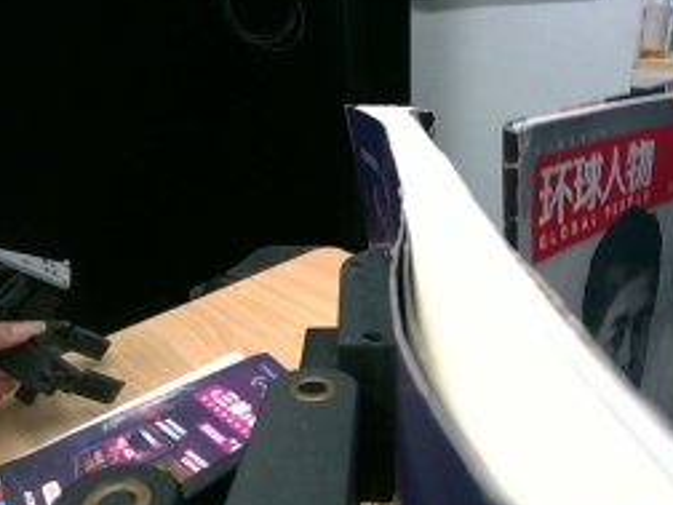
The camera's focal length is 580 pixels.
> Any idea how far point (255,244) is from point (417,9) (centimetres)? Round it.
92
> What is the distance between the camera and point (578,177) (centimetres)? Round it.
27
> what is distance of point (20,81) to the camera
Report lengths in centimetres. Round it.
133
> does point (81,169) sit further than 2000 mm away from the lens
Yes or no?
no
